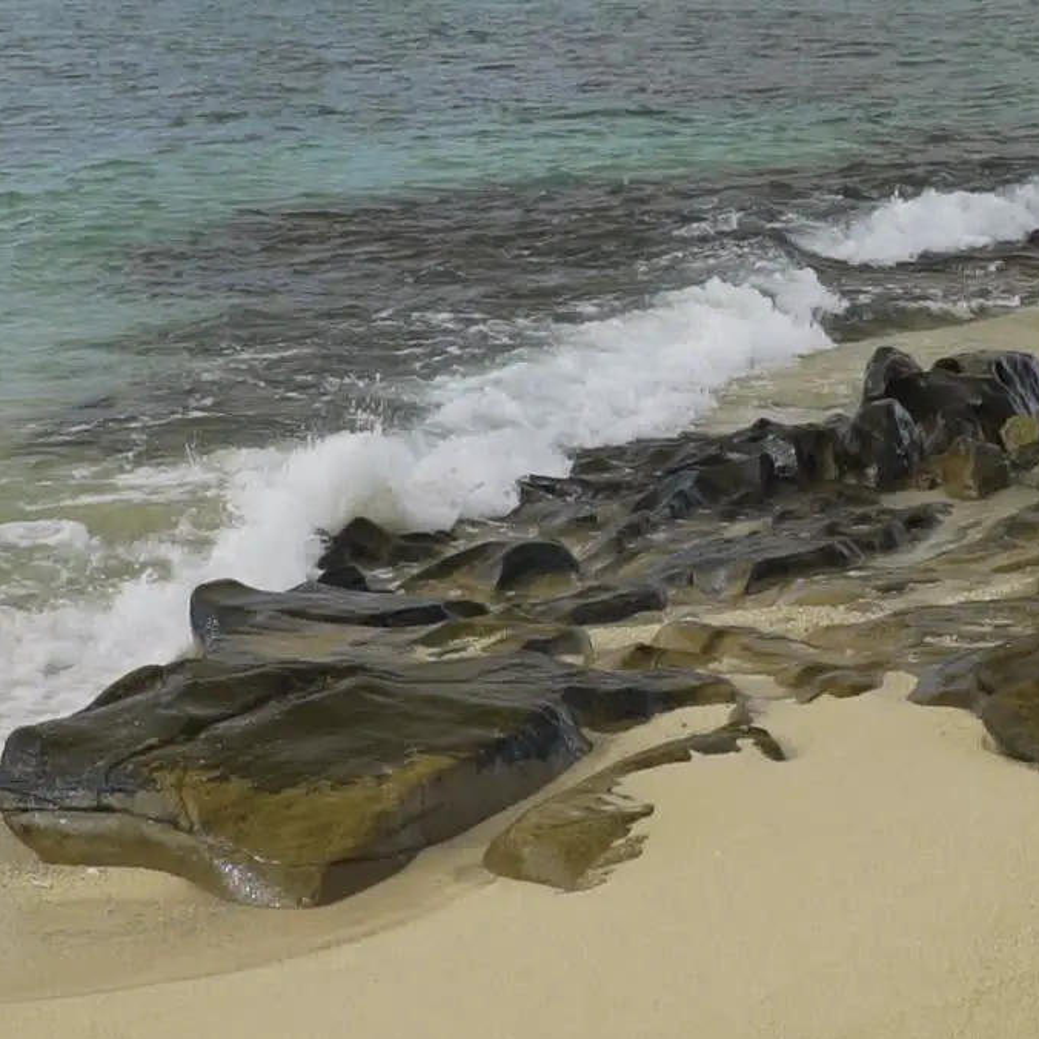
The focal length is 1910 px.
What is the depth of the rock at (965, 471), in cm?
851.6
